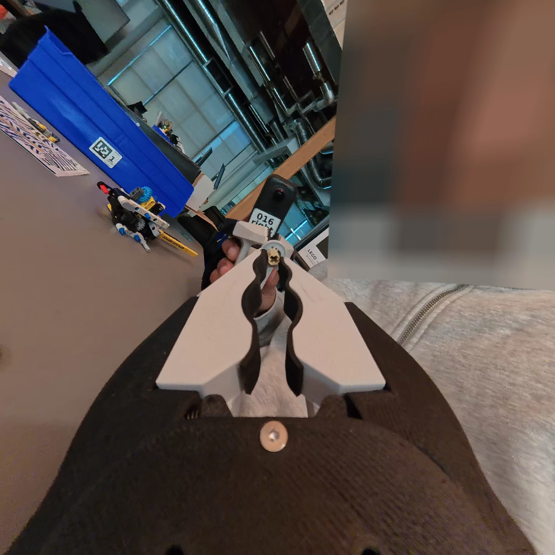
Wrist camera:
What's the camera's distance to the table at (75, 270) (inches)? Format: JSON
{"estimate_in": 7.1}

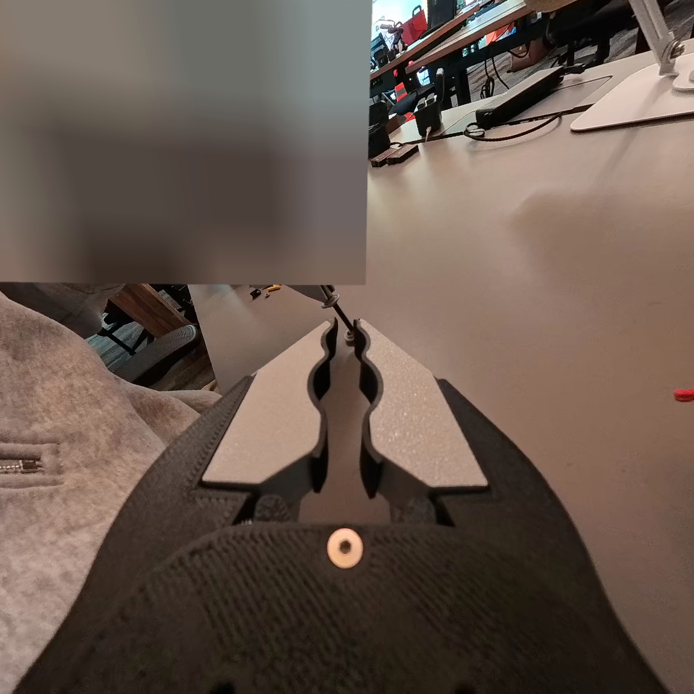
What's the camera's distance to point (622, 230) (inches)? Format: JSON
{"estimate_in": 8.7}

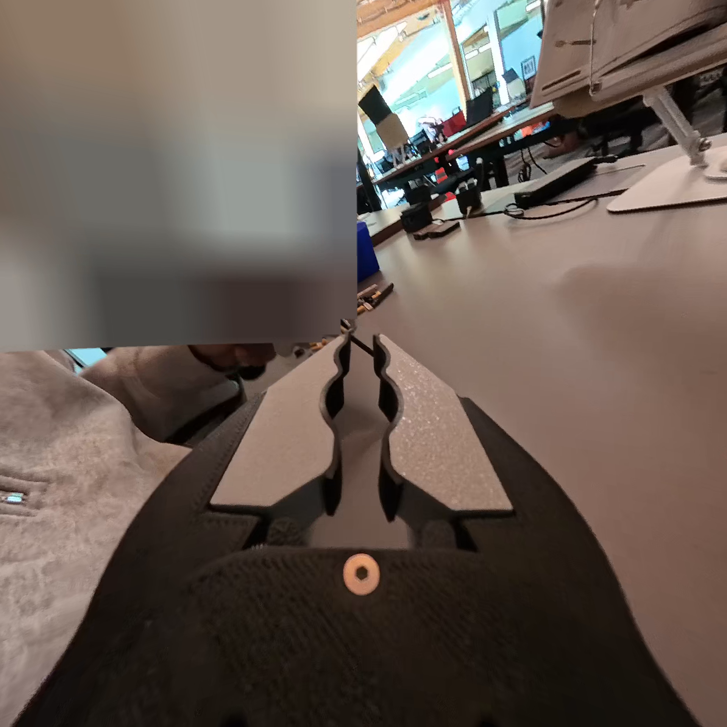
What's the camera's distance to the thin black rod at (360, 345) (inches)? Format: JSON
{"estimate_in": 13.1}

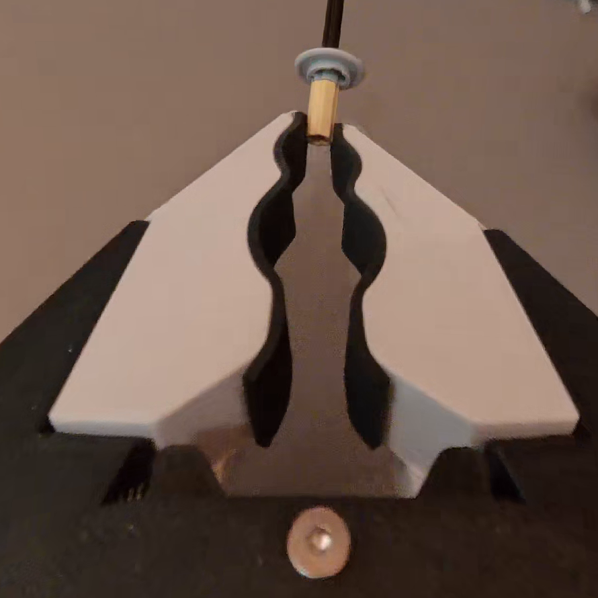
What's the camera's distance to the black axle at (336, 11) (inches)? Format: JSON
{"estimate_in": 5.7}

